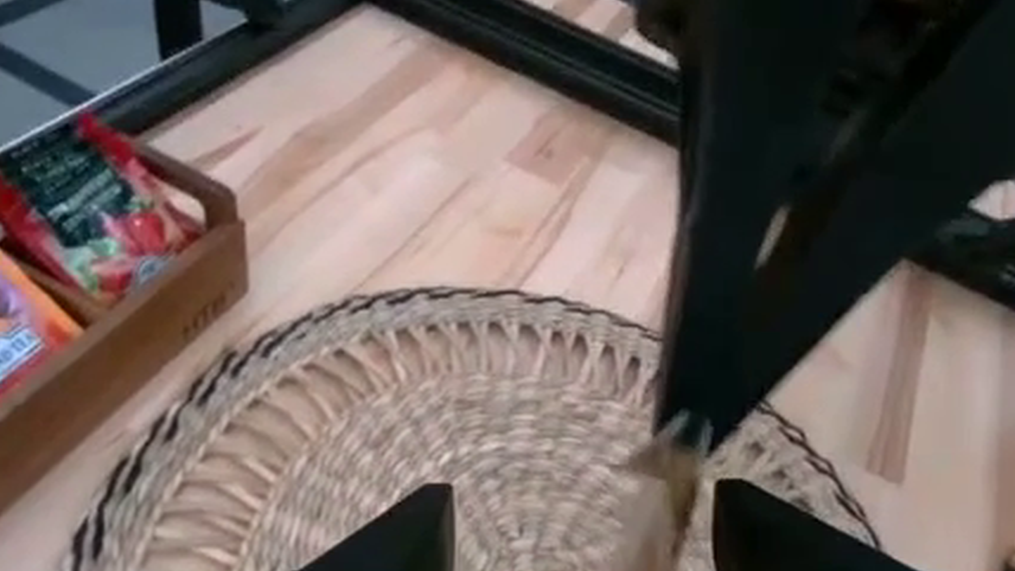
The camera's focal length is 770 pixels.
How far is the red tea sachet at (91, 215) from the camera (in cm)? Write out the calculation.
True size ≈ 7.5 cm
Endpoints: (30, 141), (143, 278)
Size in pixels = sqrt((143 - 30)^2 + (278 - 141)^2) = 178 px
Depth = focal length * true size / size in pixels = 770 * 7.5 / 178 = 32.4 cm
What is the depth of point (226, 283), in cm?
38.4
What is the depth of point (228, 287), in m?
0.388
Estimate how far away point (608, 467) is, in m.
0.383
